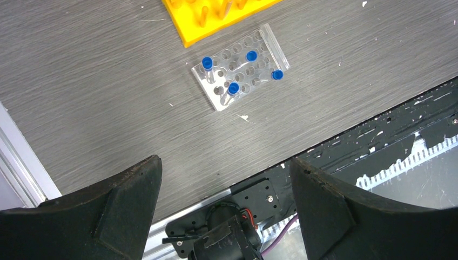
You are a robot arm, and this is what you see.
- How far laterally do the gripper fingers have to travel to be aligned with the blue cap at pixel (251, 55)? Round it. Spell it out.
- Three centimetres right
- Looking down the gripper's axis, how far ahead of the tips is the blue cap at pixel (251, 55)? Round it. Spell it out.
- Nineteen centimetres
